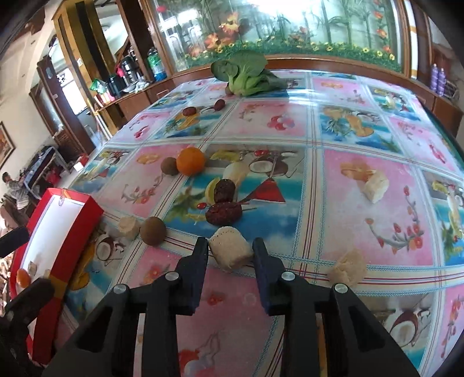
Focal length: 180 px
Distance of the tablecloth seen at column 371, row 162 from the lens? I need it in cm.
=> 14.9 cm
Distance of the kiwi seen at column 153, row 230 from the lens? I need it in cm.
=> 13.9 cm
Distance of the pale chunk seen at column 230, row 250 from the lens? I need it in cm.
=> 10.7 cm
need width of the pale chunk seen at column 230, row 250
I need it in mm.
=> 23 mm
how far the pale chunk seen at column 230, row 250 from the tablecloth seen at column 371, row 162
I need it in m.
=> 0.176 m
